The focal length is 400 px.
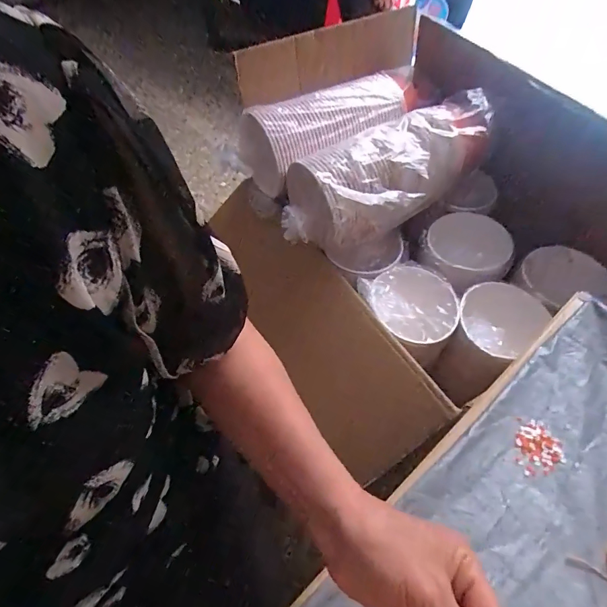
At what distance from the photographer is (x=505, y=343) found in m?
0.715

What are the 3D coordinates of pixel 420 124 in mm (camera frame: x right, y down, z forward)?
(220, -339, 754)

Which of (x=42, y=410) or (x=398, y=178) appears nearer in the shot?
(x=42, y=410)

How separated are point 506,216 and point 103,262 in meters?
0.915

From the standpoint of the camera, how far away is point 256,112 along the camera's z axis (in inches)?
29.24

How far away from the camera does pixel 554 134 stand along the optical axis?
0.772 metres

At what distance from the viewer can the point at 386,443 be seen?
2.284 ft

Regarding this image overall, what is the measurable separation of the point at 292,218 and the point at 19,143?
1.770ft

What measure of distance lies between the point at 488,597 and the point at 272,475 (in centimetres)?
16.5

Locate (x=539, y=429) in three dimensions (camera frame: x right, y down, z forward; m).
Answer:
(0.241, 0.128, 0.409)

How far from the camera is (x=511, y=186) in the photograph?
867mm

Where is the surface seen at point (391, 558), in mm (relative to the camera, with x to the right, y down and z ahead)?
(56, 163, 255)

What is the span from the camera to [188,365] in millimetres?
327

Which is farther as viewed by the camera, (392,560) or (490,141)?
(490,141)

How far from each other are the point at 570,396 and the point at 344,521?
298 millimetres

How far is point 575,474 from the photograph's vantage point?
1.251ft

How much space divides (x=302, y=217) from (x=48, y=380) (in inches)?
20.87

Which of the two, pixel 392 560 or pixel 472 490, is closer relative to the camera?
pixel 392 560

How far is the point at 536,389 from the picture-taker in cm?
43.0

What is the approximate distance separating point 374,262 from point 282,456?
52.0cm

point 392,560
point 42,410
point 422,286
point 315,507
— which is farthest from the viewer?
point 422,286

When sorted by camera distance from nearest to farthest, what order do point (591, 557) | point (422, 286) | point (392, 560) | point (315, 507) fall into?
point (392, 560) → point (315, 507) → point (591, 557) → point (422, 286)

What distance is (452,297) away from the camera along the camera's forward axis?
2.454 ft
